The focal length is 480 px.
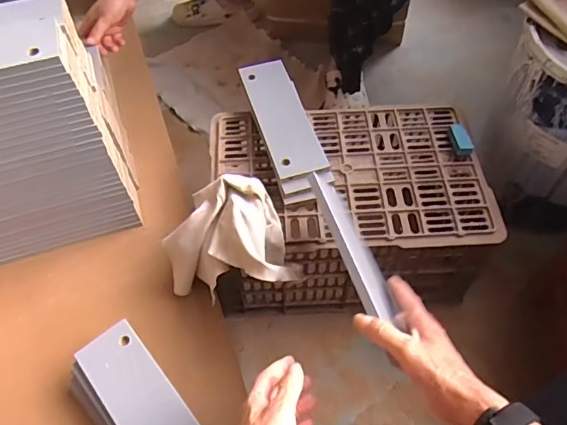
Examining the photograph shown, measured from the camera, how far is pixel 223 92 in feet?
3.888

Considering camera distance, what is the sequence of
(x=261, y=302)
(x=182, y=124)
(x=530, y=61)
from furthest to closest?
(x=182, y=124) → (x=261, y=302) → (x=530, y=61)

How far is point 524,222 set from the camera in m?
1.004

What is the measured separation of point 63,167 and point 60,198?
0.071m

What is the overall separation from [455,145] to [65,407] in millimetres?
723

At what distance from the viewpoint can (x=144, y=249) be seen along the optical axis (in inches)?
32.59

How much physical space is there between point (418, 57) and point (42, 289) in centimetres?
104.1

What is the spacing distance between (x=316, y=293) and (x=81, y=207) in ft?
1.410

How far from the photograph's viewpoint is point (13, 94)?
23.53 inches

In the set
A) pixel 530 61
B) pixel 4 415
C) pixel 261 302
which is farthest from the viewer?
pixel 261 302

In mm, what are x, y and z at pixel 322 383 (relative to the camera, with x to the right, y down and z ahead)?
(68, 302, 849)

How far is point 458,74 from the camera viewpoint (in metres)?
1.252

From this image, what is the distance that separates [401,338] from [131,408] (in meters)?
0.363

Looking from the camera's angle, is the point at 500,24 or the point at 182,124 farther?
the point at 500,24

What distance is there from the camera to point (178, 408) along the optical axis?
2.042ft

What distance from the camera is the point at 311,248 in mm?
726

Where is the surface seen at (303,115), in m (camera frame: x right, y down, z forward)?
(0.032, -0.162, 0.804)

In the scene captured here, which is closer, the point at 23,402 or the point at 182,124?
the point at 23,402

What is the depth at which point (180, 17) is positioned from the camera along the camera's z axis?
4.454 ft

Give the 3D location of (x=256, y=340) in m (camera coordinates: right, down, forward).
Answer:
(-0.049, 0.233, 0.877)

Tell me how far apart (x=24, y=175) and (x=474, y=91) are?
1031mm

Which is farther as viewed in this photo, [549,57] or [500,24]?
[500,24]

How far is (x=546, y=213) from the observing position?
96.7 centimetres
